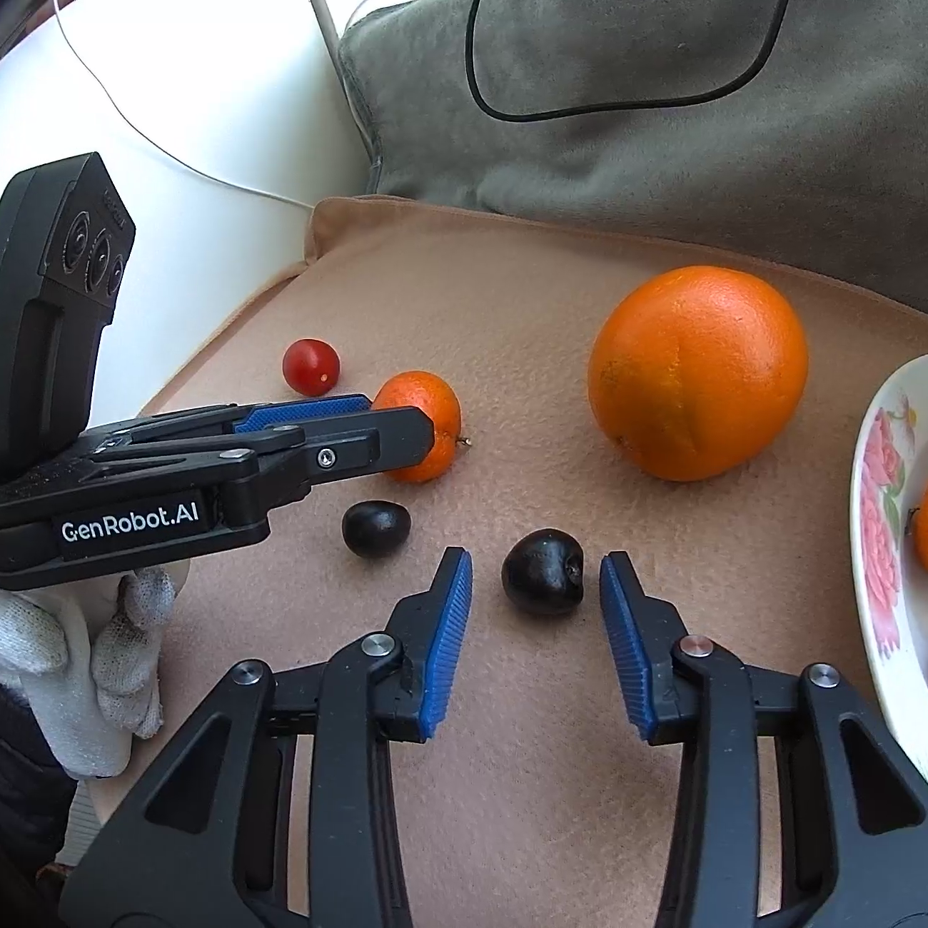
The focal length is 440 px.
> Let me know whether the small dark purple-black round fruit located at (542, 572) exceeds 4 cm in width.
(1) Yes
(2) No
2
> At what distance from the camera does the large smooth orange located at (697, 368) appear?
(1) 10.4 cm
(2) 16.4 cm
1
